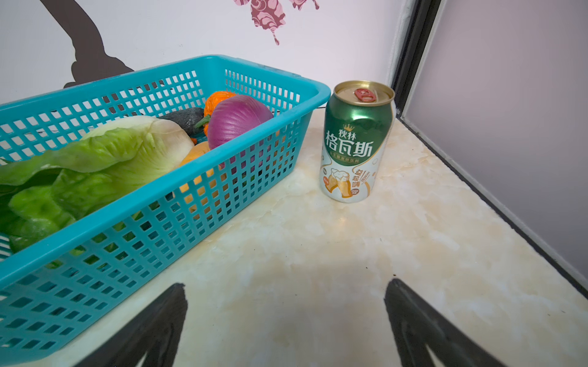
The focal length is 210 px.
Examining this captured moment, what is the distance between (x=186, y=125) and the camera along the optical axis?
0.316 meters

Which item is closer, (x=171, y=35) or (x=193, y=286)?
(x=193, y=286)

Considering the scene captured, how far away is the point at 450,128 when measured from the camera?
346 millimetres

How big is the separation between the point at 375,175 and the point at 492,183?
201 mm

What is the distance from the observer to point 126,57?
38.8 centimetres

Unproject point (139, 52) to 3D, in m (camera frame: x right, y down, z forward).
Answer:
(-0.274, -0.214, 0.387)

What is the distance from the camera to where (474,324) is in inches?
6.09

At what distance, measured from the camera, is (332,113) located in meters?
0.190

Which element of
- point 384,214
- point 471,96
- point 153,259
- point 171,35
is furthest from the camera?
point 171,35

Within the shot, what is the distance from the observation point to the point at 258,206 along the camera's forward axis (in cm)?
23.9

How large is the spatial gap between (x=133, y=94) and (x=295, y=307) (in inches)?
13.31

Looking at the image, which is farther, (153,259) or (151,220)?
(153,259)

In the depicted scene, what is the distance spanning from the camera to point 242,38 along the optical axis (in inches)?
15.57

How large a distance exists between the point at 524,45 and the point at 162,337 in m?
0.418

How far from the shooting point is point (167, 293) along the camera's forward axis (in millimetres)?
84

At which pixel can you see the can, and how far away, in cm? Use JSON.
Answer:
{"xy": [357, 143], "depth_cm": 18.7}

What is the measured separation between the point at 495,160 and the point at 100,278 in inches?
17.44

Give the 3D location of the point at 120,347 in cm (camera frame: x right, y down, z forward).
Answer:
(-4.9, 4.8, 6.1)
